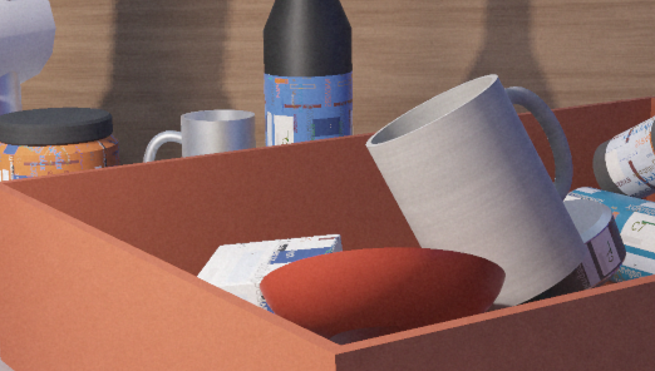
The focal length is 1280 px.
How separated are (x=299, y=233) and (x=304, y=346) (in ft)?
1.449

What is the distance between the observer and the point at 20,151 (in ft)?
2.808

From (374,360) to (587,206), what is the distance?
0.336 m

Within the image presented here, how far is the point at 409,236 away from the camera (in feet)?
3.299

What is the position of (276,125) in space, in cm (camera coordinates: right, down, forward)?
(-4.3, -5.1, 109.4)

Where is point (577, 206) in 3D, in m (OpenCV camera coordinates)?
(0.155, 0.013, 0.805)

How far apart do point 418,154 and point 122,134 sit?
909 millimetres

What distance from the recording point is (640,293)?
57.7 centimetres

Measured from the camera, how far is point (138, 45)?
4.963 feet

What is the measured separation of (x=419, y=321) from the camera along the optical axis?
62.4 cm

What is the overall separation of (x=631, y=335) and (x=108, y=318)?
26.8 centimetres

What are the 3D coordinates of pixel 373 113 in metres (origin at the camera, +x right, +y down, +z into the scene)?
(0.053, -0.084, 1.512)

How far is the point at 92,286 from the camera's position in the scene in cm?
68.6

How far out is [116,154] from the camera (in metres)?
0.890

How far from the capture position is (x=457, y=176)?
2.218 feet

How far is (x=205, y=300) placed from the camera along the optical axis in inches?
22.62
